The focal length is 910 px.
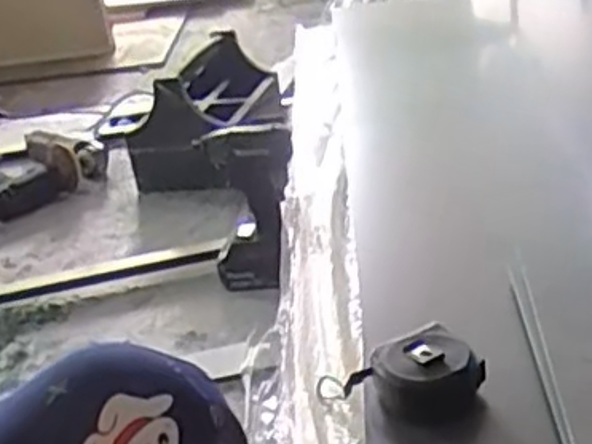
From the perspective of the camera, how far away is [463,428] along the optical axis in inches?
27.54

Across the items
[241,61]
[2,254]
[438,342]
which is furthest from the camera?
[241,61]

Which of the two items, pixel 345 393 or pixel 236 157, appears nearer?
pixel 345 393

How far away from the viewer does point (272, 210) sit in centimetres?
117.7

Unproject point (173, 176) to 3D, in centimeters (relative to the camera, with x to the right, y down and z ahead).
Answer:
(-20.0, -7.4, 152.3)

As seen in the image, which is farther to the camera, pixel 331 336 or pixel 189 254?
pixel 189 254

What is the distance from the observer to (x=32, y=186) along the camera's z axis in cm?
154.7

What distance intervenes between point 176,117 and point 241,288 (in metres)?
0.362

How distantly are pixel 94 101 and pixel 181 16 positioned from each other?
53.2 centimetres

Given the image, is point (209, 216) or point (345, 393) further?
point (209, 216)

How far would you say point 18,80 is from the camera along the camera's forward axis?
2301 millimetres

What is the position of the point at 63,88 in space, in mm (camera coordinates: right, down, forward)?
(-563, -324, 2293)

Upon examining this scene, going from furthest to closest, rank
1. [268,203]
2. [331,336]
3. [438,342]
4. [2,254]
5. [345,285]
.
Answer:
[2,254], [268,203], [345,285], [331,336], [438,342]

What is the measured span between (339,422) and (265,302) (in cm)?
46.4

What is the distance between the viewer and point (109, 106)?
84.50 inches

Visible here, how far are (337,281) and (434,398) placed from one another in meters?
0.268

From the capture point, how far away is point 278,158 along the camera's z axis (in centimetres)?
117.9

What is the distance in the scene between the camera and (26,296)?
4.168ft

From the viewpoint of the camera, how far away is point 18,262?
54.48 inches

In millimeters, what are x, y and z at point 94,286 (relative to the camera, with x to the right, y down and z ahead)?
(-270, 88, 1261)

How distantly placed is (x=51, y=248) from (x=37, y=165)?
0.229 meters

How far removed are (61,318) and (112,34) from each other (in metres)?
1.490

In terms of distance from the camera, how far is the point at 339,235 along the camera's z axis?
1.059m
